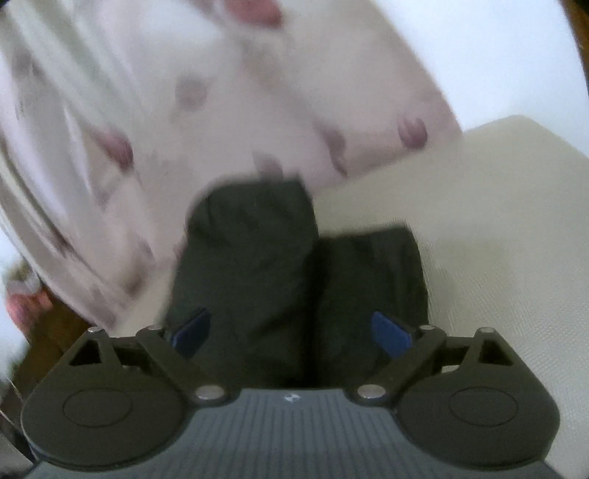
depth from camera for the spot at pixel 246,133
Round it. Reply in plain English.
The depth is 0.55 meters.
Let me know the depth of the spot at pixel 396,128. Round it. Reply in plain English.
I'd say 0.48 meters.
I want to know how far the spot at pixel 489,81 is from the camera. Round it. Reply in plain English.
0.37 meters from the camera.
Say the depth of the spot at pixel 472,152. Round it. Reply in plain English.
The spot at pixel 472,152 sits about 0.38 meters away.
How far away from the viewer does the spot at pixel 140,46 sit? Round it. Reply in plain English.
The camera is 0.41 meters from the spot at pixel 140,46.
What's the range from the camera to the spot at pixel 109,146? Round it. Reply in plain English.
It's 0.52 meters away.
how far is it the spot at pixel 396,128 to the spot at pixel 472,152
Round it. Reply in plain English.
They're about 0.16 meters apart.
